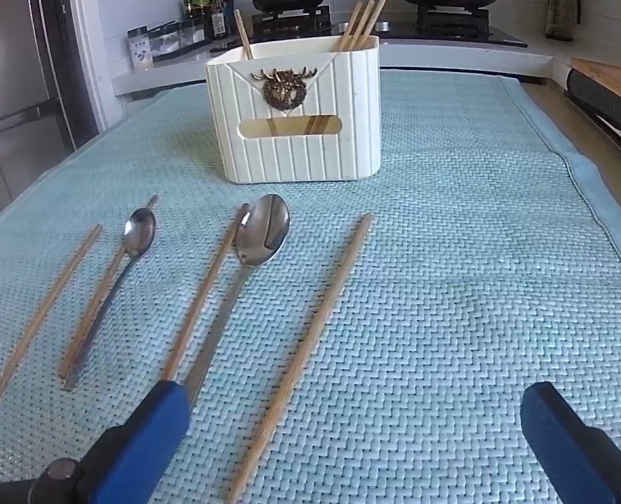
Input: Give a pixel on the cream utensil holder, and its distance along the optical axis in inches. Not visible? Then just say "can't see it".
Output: (x=298, y=118), 13.7 inches
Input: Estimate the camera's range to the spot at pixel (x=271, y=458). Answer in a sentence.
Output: As far as I can tell, the spot at pixel (x=271, y=458) is 6.7 inches from the camera.
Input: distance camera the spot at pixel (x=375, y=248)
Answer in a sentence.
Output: The distance from the camera to the spot at pixel (x=375, y=248) is 11.4 inches.
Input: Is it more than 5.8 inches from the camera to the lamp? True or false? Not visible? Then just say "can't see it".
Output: can't see it
